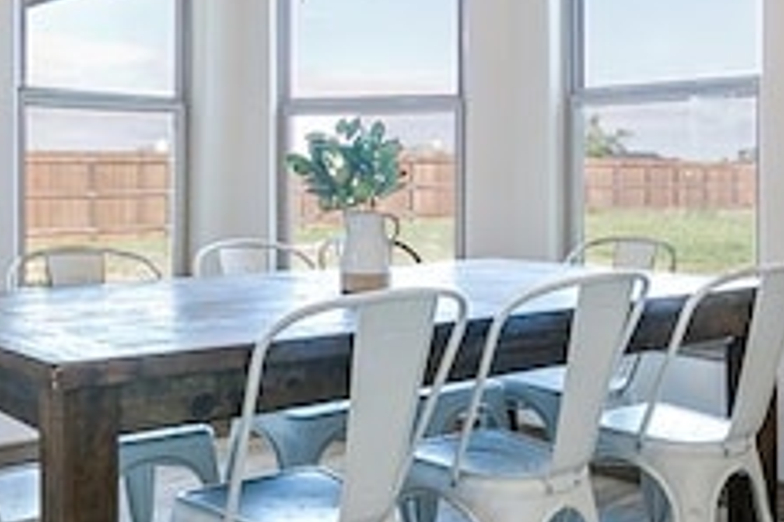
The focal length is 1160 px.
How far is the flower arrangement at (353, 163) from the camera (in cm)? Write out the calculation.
Edges: (285, 163), (405, 163)
Real size ≈ 32.0 cm
Size in pixels = 405 − 285 = 120 px
Depth = focal length × real size / size in pixels = 1160 × 32.0 / 120 = 309.3 cm
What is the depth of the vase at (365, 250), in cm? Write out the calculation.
Edges: (367, 208), (360, 293)
Real size ≈ 18.5 cm
Size in pixels = √((367 − 360)² + (293 − 208)²) = 85 px
Depth = focal length × real size / size in pixels = 1160 × 18.5 / 85 = 252.5 cm
